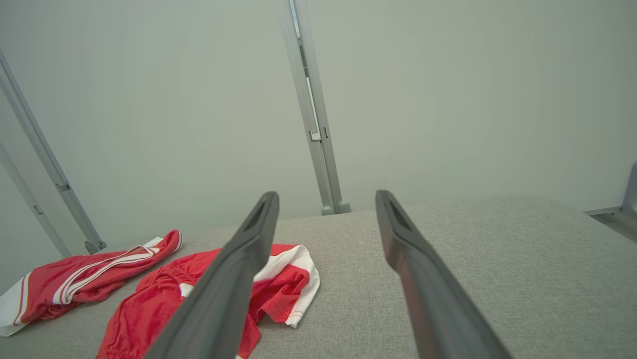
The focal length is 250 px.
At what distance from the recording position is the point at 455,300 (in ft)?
0.20

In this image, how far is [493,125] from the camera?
674mm

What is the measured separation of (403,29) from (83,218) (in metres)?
1.28

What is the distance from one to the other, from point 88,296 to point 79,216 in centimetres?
77.5

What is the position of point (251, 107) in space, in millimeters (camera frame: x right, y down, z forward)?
(-201, -208, 725)

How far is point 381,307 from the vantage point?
262 millimetres

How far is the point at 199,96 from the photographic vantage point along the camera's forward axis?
0.73 metres

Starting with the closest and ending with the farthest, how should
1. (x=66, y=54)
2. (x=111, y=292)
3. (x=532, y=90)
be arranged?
(x=111, y=292) → (x=532, y=90) → (x=66, y=54)

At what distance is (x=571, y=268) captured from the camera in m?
0.25

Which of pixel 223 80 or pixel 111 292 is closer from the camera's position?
pixel 111 292

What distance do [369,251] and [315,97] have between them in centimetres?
49.2

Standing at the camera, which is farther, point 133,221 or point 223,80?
point 133,221

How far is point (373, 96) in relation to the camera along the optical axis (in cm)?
68.7

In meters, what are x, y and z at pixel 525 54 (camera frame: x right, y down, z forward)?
(0.525, -0.315, 0.608)

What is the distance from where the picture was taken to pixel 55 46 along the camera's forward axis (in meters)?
0.72

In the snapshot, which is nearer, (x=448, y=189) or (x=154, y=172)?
(x=448, y=189)

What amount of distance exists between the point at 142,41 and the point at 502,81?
1010 mm

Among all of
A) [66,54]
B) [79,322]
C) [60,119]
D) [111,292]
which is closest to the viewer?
[79,322]

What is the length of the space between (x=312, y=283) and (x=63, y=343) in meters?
0.35

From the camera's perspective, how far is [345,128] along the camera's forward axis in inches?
28.59

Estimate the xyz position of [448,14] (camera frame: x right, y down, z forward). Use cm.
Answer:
(32.2, -40.6, 60.1)

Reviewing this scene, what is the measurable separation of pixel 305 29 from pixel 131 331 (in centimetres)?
69.9

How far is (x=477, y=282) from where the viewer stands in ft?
0.87
